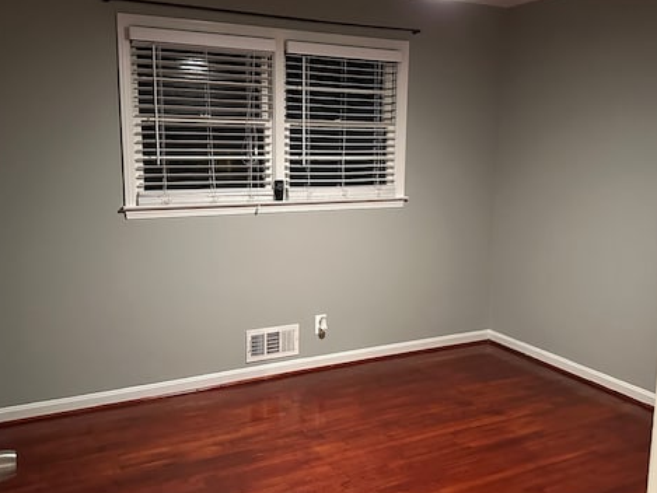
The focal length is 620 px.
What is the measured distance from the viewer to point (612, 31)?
3.69m

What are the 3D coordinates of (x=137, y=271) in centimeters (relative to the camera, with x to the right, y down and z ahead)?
(-108, 14, 357)

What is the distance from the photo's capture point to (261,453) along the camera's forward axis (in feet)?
10.2

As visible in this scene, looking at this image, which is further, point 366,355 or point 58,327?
point 366,355

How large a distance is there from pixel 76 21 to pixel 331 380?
8.38 feet

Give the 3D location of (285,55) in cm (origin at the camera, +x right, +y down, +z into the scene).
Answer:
(-26, -116, 378)

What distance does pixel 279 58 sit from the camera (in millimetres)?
3764

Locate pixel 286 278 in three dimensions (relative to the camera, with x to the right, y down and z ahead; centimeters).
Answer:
(-27, 20, 400)

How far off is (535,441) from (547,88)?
2309 millimetres

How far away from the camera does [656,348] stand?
3.57 metres

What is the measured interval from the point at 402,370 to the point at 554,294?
116cm

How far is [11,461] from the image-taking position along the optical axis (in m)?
0.81

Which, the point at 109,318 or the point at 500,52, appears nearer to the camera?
the point at 109,318

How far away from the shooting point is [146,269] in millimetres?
3589

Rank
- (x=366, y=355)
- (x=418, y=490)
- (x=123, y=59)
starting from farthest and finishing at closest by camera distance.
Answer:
(x=366, y=355) > (x=123, y=59) > (x=418, y=490)

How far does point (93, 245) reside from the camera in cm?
344

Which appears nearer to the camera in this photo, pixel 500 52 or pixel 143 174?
pixel 143 174

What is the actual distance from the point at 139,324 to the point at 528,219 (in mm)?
2707

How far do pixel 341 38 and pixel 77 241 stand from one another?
1996 mm

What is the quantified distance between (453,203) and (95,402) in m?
2.69

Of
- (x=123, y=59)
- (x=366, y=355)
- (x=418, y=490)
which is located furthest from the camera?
(x=366, y=355)

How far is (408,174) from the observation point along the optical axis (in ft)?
14.1

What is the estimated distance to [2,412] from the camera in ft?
11.0
